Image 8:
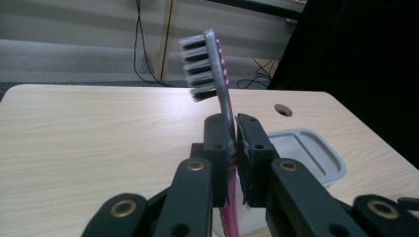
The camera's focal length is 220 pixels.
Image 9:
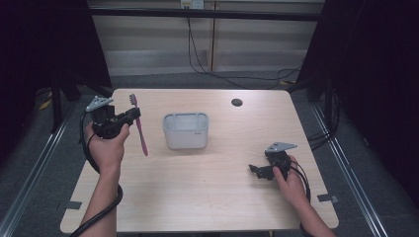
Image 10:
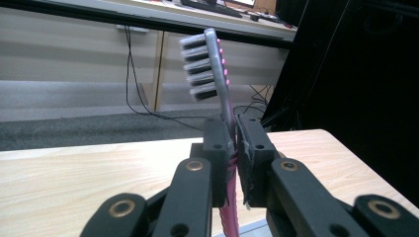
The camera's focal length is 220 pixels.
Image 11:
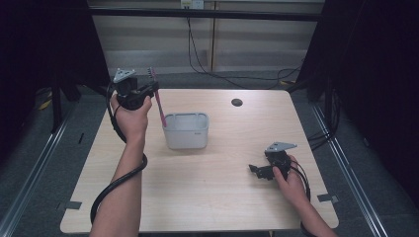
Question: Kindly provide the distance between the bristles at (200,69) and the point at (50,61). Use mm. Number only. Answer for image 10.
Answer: 1409

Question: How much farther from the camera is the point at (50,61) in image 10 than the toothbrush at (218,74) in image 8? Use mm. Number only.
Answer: 1076

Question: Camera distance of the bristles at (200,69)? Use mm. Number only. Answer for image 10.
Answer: 99

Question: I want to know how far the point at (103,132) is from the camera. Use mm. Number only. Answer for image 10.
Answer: 1363

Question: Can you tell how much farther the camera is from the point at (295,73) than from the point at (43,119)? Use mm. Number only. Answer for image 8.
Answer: 1128

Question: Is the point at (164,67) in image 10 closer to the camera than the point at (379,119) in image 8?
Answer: nope

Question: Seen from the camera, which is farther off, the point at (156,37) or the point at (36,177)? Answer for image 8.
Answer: point at (156,37)

